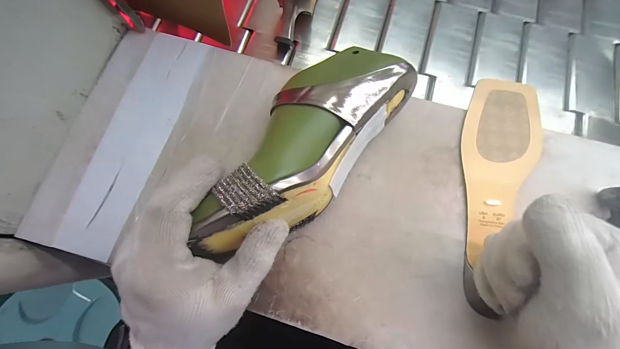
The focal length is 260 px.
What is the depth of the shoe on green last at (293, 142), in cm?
22.5
